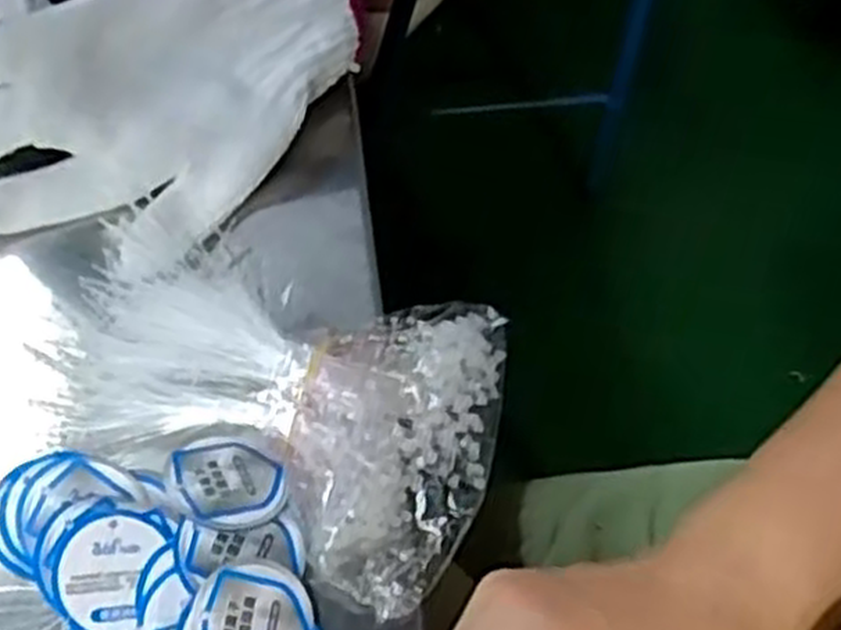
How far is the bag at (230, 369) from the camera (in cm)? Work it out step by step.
Endpoints: (90, 281), (487, 490)
Actual span ≈ 18.5 cm
Span in pixels = √((487 − 90)² + (490 − 281)²) = 449 px
Focal length ≈ 1020 px
Depth = focal length × actual span / span in pixels = 1020 × 18.5 / 449 = 42.0 cm
